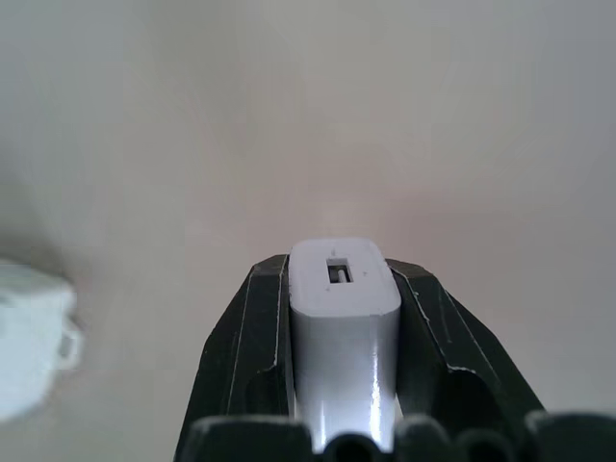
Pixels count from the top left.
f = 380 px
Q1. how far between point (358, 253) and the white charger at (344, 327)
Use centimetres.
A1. 2.2 cm.

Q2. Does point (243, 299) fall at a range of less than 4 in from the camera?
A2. Yes.

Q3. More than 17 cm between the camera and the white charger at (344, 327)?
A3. No.

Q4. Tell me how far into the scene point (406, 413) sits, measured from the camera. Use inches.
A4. 2.8 in.

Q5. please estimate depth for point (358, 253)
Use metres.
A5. 0.088 m.

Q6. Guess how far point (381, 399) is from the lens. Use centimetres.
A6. 7.7 cm.

